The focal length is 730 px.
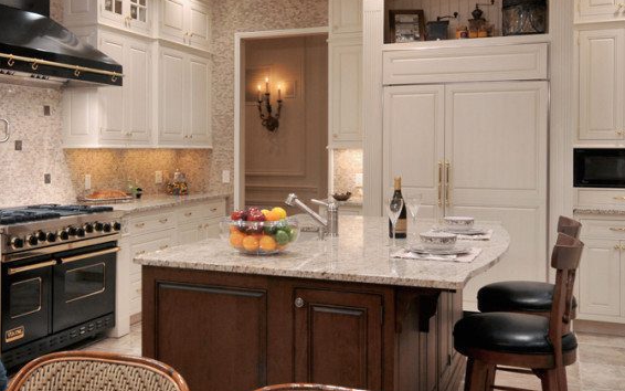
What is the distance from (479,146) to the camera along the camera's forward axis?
5.59m

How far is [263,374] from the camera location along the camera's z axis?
9.25 ft

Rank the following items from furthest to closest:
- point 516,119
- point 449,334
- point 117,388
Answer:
point 516,119 → point 449,334 → point 117,388

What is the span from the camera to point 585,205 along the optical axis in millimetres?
5644

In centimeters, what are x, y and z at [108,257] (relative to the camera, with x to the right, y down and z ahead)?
(-139, 43, 492)

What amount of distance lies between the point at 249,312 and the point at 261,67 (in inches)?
217

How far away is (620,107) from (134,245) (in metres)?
3.62

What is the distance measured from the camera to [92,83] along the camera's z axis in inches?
187

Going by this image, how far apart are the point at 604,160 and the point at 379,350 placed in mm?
3566

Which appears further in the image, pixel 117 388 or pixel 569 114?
pixel 569 114

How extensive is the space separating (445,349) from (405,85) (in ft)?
8.13

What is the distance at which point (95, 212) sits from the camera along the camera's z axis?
15.5 ft

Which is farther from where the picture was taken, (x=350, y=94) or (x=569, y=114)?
(x=350, y=94)

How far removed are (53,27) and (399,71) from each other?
260 centimetres

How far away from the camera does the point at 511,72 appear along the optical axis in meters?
5.50

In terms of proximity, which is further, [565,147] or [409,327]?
[565,147]

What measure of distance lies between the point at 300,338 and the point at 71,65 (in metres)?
2.63

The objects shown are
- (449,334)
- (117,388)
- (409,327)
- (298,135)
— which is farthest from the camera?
(298,135)

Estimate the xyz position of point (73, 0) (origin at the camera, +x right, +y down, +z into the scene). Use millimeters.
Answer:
(-1754, -1436, 5163)

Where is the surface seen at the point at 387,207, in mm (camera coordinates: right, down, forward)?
(555, 83, 5788)

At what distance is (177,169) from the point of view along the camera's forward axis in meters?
6.92

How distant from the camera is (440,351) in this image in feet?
11.8

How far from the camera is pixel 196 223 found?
6.24m
